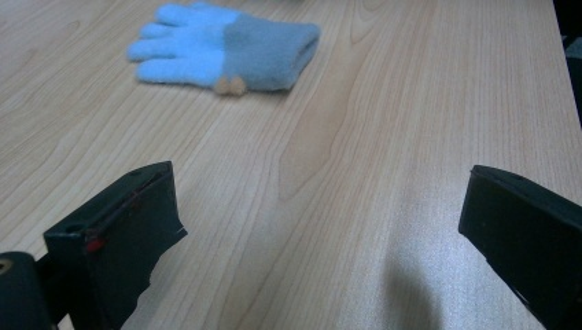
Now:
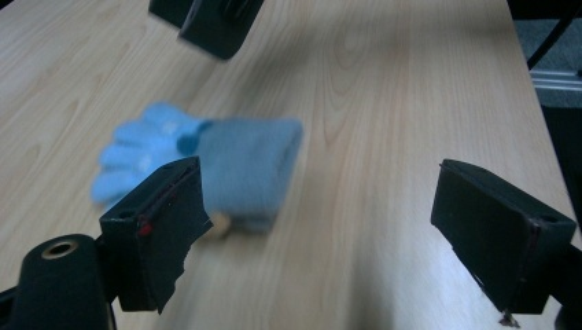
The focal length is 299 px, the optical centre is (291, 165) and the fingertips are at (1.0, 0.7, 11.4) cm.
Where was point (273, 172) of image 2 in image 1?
[295, 53]
